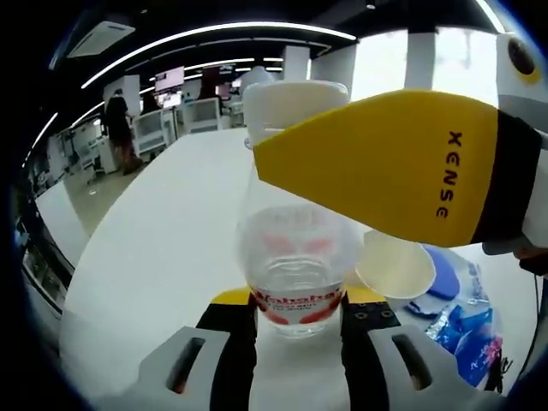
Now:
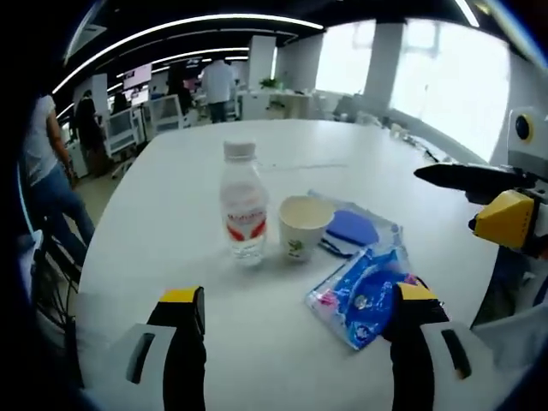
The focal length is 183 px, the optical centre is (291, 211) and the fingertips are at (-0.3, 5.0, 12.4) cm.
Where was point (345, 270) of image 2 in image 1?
[432, 335]
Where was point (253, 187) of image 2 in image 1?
[323, 221]
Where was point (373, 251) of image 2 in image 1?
[463, 309]
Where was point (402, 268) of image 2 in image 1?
[491, 330]
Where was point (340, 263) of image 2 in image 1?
[424, 326]
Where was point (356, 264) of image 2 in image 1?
[444, 327]
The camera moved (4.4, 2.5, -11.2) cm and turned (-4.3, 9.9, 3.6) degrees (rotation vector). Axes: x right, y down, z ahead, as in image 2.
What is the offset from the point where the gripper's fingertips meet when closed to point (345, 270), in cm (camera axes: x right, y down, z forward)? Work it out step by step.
Match in image 1: (432, 335)
Lens distortion: too large to triangulate
Depth ≈ 25.1 cm
Right of the camera ≈ 7.9 cm
Down from the camera ≈ 8.6 cm
Offset = (right, down, depth) - fingertips = (7.9, 8.6, 25.1) - (-0.3, 5.0, 12.4) = (8.2, 3.6, 12.7) cm
Between the fingers? no
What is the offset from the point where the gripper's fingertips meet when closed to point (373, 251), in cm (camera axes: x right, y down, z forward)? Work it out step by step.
Match in image 1: (463, 309)
Lens distortion: too large to triangulate
Depth ≈ 25.5 cm
Right of the camera ≈ 12.6 cm
Down from the camera ≈ 6.1 cm
Offset = (right, down, depth) - fingertips = (12.6, 6.1, 25.5) - (-0.3, 5.0, 12.4) = (12.9, 1.1, 13.1) cm
Between the fingers? no
